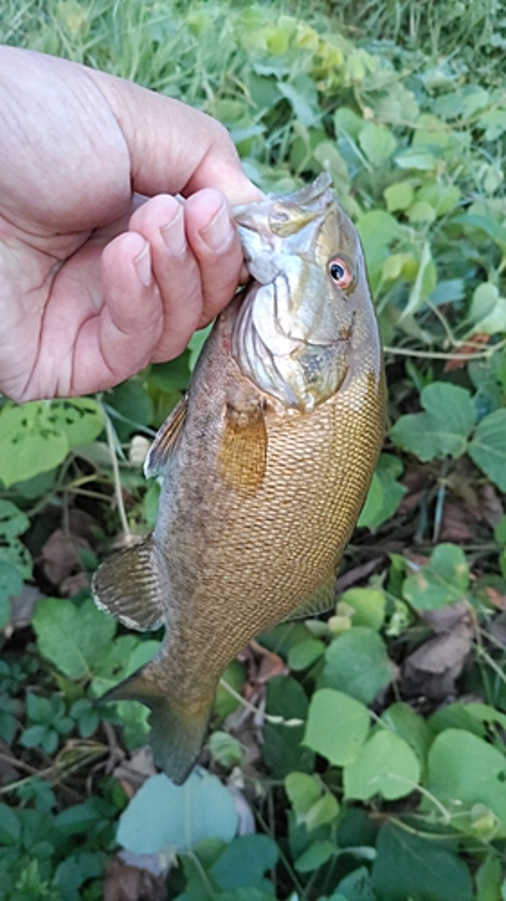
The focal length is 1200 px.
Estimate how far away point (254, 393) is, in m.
0.54
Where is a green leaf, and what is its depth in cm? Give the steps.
Location: (177, 815)
Edges: (117, 829), (233, 800)
Size in the image = √((233 - 117)² + (829 - 800)²) = 120 px
Physical size ≈ 7.5 cm
Depth = focal length × physical size / size in the image = 1200 × 7.5 / 120 = 75.0 cm
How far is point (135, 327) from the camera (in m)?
0.55
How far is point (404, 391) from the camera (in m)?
0.95
